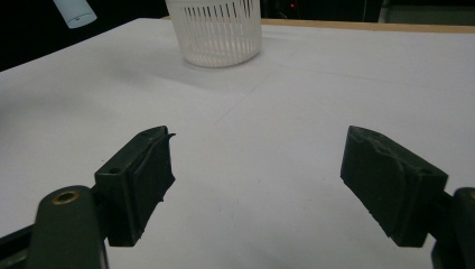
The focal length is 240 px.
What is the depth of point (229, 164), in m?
0.196
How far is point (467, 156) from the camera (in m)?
0.166
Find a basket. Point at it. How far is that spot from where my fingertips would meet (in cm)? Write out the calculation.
Where the fingertips would meet: at (256, 148), depth: about 11.2 cm
Basket: at (216, 25), depth: about 29.2 cm
Ahead = object depth - fingertip depth = 29.2 - 11.2 = 18.0 cm
Right of the fingertips: about -3.3 cm
Down from the fingertips: about -13.8 cm
Total distance = sqrt(ahead^2 + right^2 + down^2) = sqrt(18.0^2 + (-3.3)^2 + (-13.8)^2) = 22.9 cm
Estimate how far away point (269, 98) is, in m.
0.261
